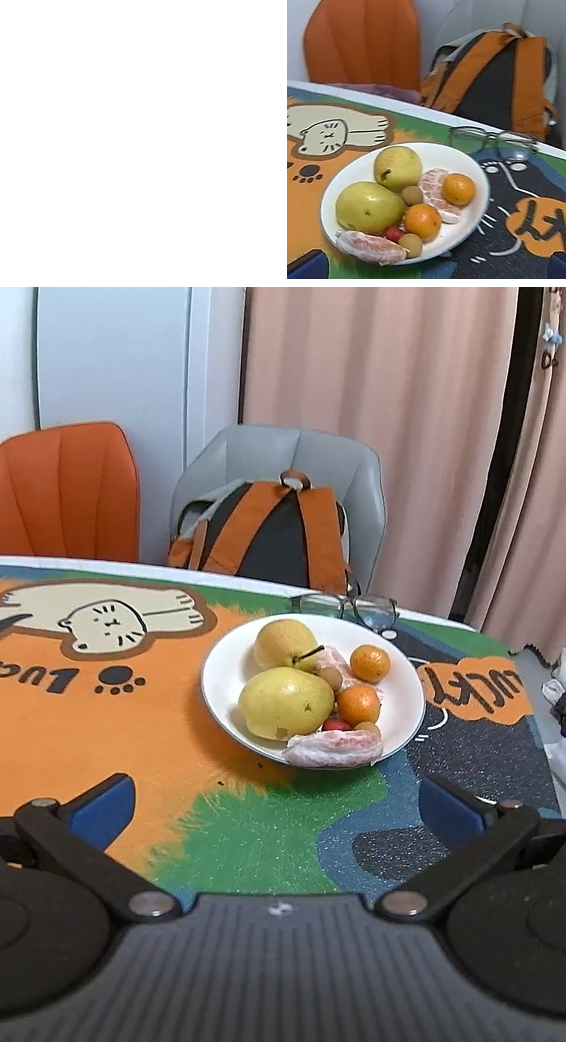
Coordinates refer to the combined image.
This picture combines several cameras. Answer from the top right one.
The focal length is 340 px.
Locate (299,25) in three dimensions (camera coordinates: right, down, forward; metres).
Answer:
(-0.494, -0.451, 1.222)

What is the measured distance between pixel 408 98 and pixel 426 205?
902 mm

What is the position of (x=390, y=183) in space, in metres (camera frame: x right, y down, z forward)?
(-0.043, 0.052, 0.403)

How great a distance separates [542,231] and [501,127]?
0.394m

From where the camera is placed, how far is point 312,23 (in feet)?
4.092

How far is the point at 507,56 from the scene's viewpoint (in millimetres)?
797

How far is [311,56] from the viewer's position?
1.276 meters

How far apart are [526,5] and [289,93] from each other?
668mm

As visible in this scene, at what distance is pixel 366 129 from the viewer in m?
0.618

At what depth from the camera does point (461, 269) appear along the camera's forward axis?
34.9 cm

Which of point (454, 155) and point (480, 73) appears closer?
point (454, 155)

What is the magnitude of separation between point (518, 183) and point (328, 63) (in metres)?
1.056

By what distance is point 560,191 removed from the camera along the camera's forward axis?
0.426 meters

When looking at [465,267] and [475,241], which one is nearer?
[465,267]

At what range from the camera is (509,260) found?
13.80 inches

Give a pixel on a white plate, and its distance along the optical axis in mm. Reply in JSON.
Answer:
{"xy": [474, 216], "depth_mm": 370}

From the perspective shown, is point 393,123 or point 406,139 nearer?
point 406,139

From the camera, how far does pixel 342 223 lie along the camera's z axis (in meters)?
0.381
